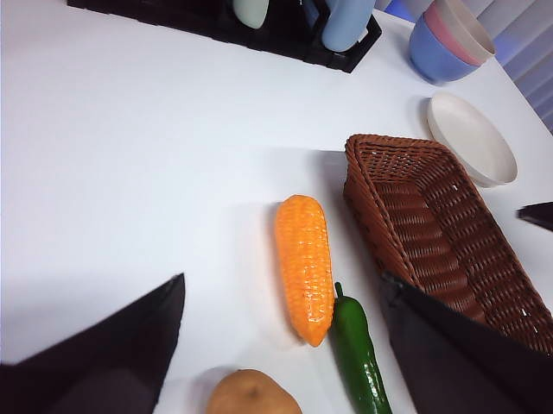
depth from camera for the white plate seen at column 471, row 138
(a) 473 mm
(b) 325 mm
(c) 688 mm
(d) 1000 mm
-> (c) 688 mm
What distance separates the corn seen at column 305, row 266 from the camera?
(a) 182 mm
(b) 320 mm
(c) 561 mm
(d) 983 mm
-> (b) 320 mm
Is point column 256, row 325 further back in the scene than point column 111, row 95?
(a) Yes
(b) No
-> (b) No
Quick one: depth of point column 304, row 383?
(a) 317 mm
(b) 70 mm
(c) 192 mm
(d) 116 mm
-> (a) 317 mm
If you measured straight from the white plate seen at column 471, row 138 to the corn seen at column 305, row 266 with a ruler, what would you get?
(a) 1307 mm
(b) 510 mm
(c) 817 mm
-> (b) 510 mm
How far off is point column 77, row 39 from whoever took this picture?
(a) 585 mm
(b) 386 mm
-> (b) 386 mm
I'm wondering how far point column 487, row 222 is from point column 304, row 383.
(a) 1094 mm
(b) 682 mm
(c) 425 mm
(d) 265 mm
-> (d) 265 mm
Distance of point column 487, row 222 from the lens?
(a) 428 mm
(b) 843 mm
-> (a) 428 mm
